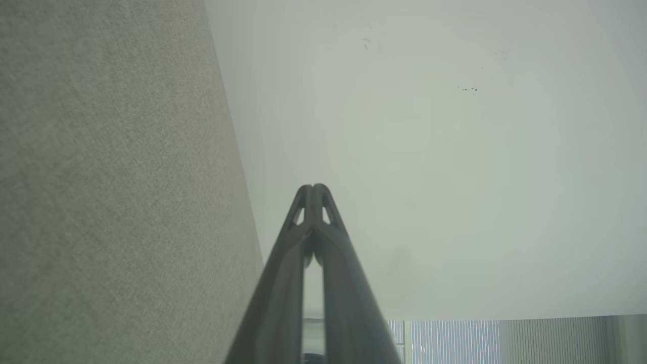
Tell me the distance from the viewpoint to the spot at (309, 23). Round it. Answer: 20 inches
Check which of the spot at (404, 301) and the spot at (549, 177) is farther from the camera. Answer: the spot at (404, 301)
Give me the range from the camera to the spot at (291, 57). Round it. Answer: 21 inches
How far away does the spot at (467, 93) sit from the point where this was shot? Round it. Answer: 22 inches
Find the distance between the spot at (293, 120) and the camera. Round it. Answer: 24 inches
